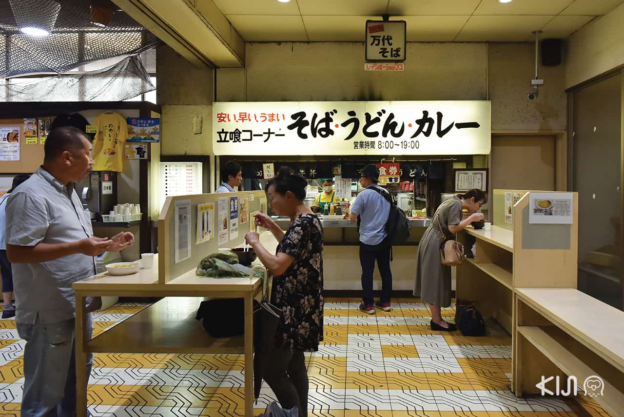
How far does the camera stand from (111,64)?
6.51m

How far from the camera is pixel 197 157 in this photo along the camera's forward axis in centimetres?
638

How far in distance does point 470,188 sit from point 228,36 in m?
3.72

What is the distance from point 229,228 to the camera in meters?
3.67

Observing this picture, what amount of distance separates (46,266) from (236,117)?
4.13m

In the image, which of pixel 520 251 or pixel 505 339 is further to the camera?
pixel 505 339

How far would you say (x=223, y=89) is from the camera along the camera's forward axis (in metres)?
6.45

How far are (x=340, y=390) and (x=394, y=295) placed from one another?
3036 mm

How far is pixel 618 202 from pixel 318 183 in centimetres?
370

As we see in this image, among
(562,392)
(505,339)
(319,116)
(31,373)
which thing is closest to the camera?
(31,373)

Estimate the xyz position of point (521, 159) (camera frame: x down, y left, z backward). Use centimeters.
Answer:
(-69, -297, -642)

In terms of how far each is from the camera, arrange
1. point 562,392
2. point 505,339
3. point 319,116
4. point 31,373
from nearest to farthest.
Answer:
point 31,373 → point 562,392 → point 505,339 → point 319,116

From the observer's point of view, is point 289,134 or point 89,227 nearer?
point 89,227

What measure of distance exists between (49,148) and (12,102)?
447 cm

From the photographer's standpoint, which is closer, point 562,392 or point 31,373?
point 31,373

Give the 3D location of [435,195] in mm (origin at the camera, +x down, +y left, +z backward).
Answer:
(-188, -1756, -6465)

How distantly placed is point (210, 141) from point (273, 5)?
2.16 metres

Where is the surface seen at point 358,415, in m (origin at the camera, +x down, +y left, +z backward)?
(1.38, -0.31, -3.03)

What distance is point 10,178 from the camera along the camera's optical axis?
6.04 meters

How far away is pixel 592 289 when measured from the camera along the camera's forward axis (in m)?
5.64

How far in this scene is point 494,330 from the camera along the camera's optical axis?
4.78 m

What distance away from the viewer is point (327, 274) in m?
6.29

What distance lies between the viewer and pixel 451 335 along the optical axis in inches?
183
